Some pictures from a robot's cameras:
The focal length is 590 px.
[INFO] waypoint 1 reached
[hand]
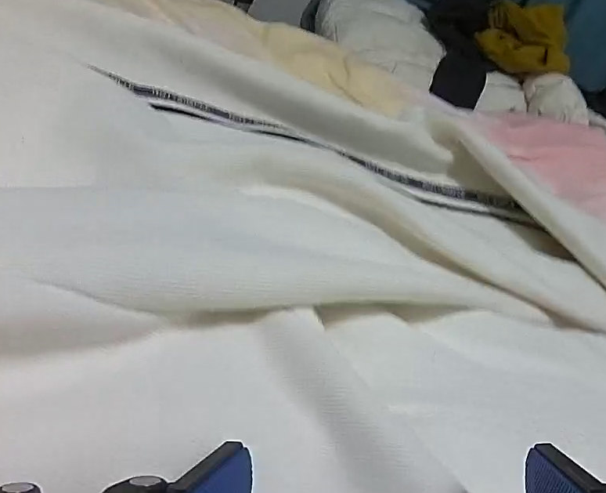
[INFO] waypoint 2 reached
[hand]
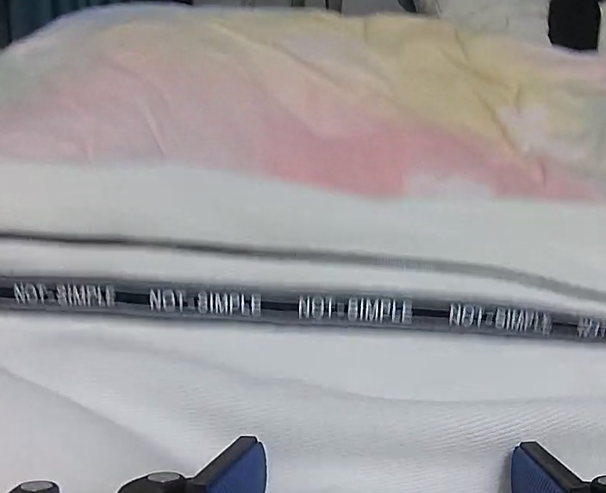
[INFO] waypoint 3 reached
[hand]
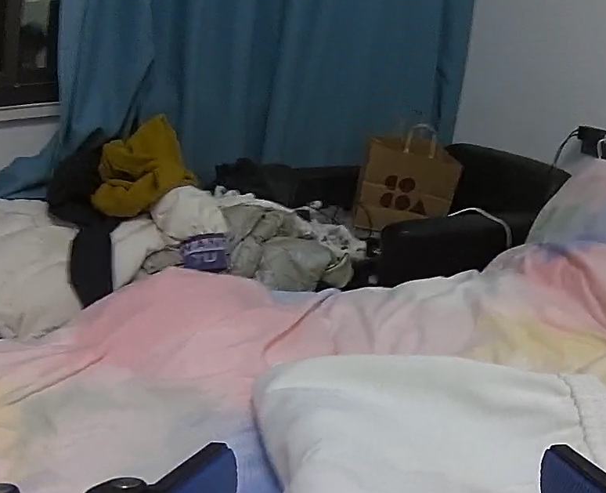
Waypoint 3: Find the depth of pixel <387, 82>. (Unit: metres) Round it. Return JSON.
{"estimate_m": 2.09}

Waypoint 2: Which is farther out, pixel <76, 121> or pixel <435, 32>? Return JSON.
{"estimate": "pixel <435, 32>"}

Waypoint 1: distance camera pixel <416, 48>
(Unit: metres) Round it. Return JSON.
{"estimate_m": 1.13}

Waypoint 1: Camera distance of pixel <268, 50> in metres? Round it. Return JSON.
{"estimate_m": 0.56}

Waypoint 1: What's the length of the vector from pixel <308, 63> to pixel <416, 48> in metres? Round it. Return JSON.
{"estimate_m": 0.63}

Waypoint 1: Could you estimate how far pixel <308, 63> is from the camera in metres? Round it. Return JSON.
{"estimate_m": 0.58}

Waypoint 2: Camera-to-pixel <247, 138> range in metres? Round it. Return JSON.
{"estimate_m": 0.38}

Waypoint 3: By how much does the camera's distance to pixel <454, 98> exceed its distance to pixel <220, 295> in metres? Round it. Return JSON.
{"estimate_m": 1.45}

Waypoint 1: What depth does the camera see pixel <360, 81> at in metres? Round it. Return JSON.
{"estimate_m": 0.59}

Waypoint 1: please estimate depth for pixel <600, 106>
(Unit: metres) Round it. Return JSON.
{"estimate_m": 1.30}

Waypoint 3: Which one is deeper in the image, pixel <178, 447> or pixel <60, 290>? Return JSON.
{"estimate": "pixel <60, 290>"}

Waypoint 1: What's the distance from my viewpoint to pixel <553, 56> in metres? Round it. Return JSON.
{"estimate_m": 1.17}

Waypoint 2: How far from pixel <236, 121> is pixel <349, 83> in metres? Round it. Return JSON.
{"estimate_m": 0.11}

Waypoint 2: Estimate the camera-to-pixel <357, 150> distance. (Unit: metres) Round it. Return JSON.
{"estimate_m": 0.38}

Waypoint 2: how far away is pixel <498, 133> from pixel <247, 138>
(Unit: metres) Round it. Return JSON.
{"estimate_m": 0.19}

